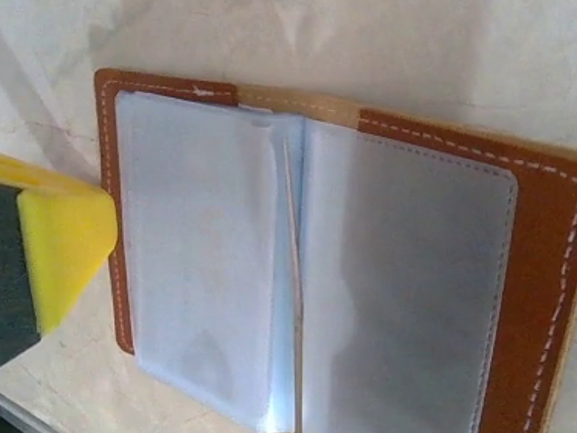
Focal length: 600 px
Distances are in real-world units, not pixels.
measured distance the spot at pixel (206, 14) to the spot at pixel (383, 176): 0.074m.
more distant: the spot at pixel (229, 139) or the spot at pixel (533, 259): The spot at pixel (229, 139).
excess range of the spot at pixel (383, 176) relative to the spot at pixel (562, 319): 0.026m.
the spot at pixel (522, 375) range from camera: 0.111m.
